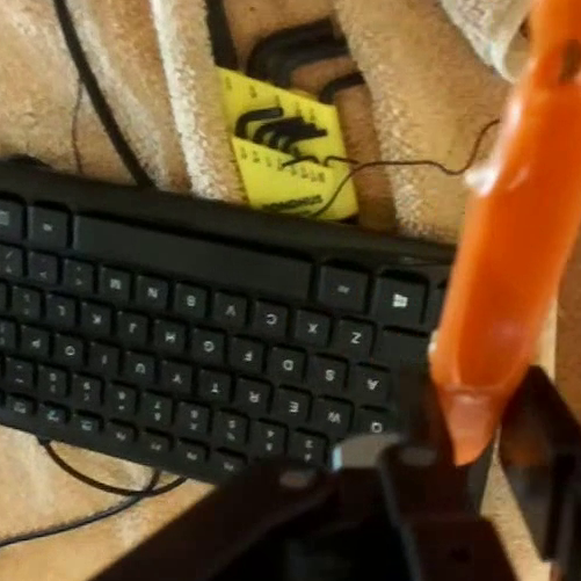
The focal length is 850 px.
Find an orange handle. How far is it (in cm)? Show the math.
Location: (545, 153)
Edges: (469, 193), (578, 229)
Span in the image = sqrt((578 - 469)^2 + (229 - 193)^2) = 115 px
Actual span: about 1.7 cm
Depth = focal length * actual span / span in the image = 850 * 1.7 / 115 = 12.6 cm
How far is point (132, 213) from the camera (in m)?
0.37
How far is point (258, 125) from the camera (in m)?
0.35
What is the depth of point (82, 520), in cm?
48.7
